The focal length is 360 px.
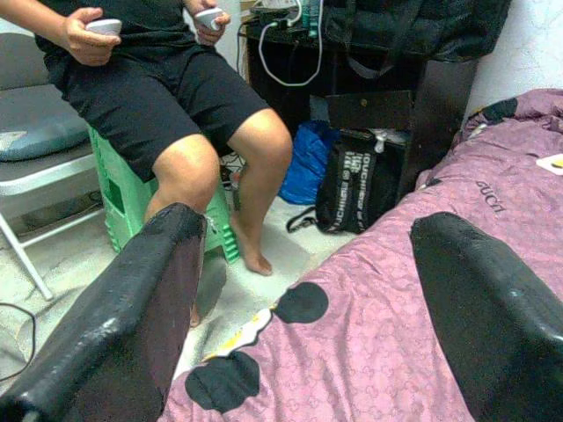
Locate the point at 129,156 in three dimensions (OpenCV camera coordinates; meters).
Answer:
(-0.314, -0.104, 0.730)

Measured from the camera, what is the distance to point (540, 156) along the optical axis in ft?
2.795

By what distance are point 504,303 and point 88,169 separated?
3.838 ft

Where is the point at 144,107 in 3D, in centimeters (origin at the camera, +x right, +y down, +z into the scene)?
(-27.3, -19.8, 70.5)

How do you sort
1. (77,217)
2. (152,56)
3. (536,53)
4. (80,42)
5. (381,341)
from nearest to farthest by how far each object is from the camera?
(381,341) < (80,42) < (152,56) < (536,53) < (77,217)

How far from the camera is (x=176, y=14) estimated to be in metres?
0.841

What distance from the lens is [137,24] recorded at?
2.521ft

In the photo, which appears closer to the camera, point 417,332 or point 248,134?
point 417,332

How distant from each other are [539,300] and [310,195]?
4.540 feet

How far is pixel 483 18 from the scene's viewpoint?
0.810 m

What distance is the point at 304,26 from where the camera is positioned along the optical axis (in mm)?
1239

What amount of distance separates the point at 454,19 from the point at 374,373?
0.782 metres

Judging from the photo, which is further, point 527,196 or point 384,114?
point 384,114

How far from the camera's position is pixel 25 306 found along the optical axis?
1.058m

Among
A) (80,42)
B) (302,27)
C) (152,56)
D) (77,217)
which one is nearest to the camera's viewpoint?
(80,42)

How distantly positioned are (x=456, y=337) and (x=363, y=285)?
485mm

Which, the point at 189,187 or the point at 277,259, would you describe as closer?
the point at 189,187

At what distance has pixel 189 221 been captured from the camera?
8.7cm

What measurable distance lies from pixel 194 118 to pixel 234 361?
1.935 feet

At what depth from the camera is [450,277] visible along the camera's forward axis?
0.266ft

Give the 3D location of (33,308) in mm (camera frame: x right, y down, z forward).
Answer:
(-737, 298, 1054)

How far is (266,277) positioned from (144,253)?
1.095 m

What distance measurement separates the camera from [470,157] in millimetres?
891
